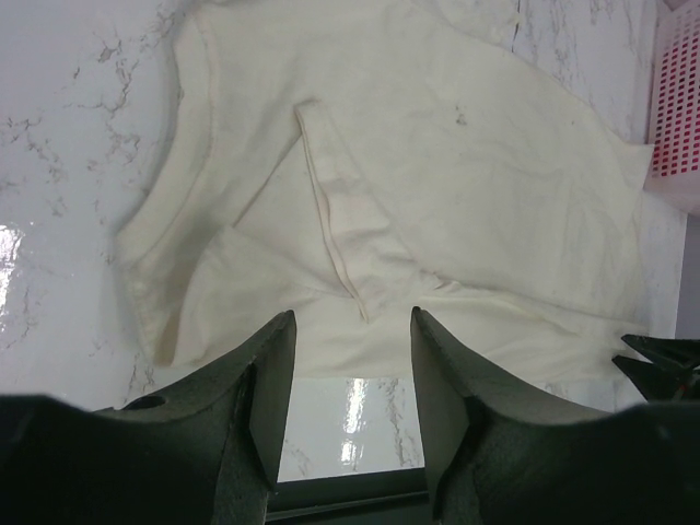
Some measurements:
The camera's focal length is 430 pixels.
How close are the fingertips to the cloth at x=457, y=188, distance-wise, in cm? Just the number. 31.4
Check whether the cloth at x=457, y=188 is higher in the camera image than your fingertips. yes
